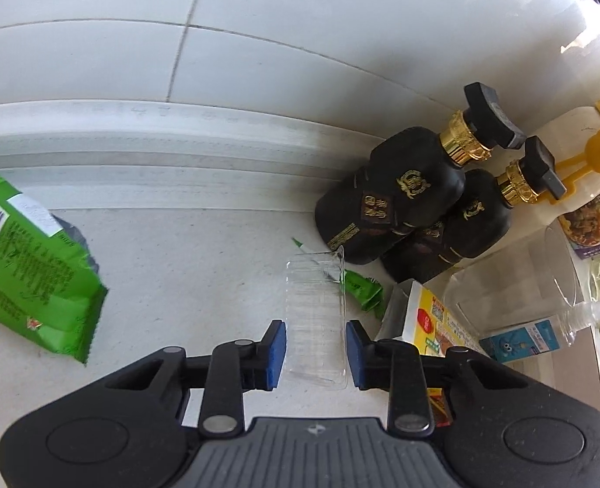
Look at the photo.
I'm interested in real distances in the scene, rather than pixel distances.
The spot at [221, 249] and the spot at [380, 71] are 15 centimeters apart.
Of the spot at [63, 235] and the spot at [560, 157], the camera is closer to the spot at [63, 235].
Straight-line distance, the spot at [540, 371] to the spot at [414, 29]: 34 centimeters.
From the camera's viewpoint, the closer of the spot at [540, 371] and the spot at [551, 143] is the spot at [551, 143].
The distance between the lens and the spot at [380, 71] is 17 centimeters.
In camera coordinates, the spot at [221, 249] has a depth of 20 centimeters.
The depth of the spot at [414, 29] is 14 centimeters.
